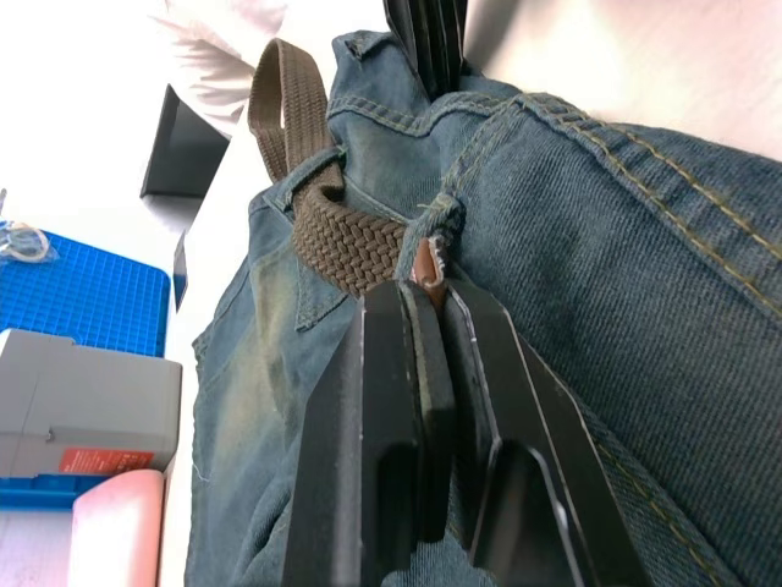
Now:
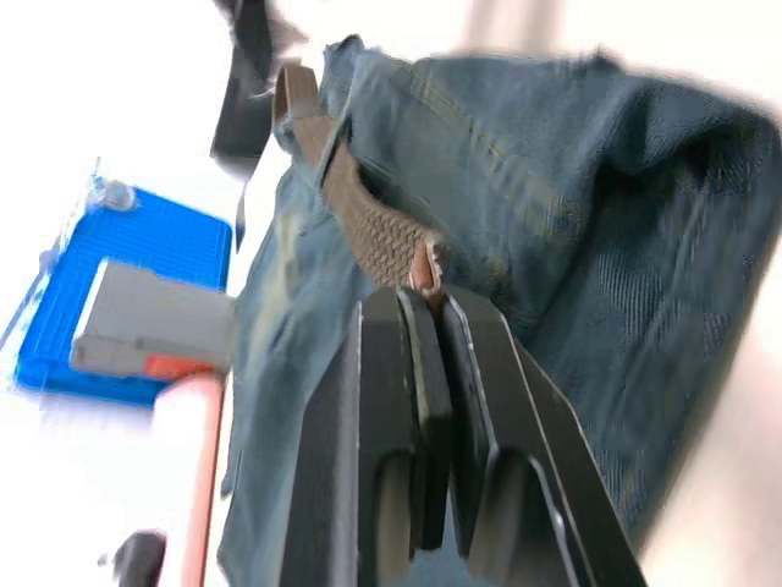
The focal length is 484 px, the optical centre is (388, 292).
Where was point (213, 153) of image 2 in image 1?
[144, 194]
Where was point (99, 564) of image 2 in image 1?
out of view
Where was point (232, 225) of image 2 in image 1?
[170, 278]
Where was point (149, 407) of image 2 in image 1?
[66, 516]
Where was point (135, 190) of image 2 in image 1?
[48, 235]
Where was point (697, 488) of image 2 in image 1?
out of view
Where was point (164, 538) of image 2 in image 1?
out of view
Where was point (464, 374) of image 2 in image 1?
on the gripper
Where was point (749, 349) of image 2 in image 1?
out of view
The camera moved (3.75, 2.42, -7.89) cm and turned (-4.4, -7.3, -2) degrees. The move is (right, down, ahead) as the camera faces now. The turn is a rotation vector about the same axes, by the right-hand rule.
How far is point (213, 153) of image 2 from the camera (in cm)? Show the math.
In image 1: (144, 194)
Lens distortion: small
With the camera's turn undone = (144, 194) rotated by (4.4, 7.3, 2) degrees = (217, 154)
Shift in x = 217 − 213 = 4 px, too small to triangulate
Depth ≈ 95.5 cm
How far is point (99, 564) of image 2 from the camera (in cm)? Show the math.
In image 1: out of view, so can't triangulate
Depth ≈ 52.5 cm
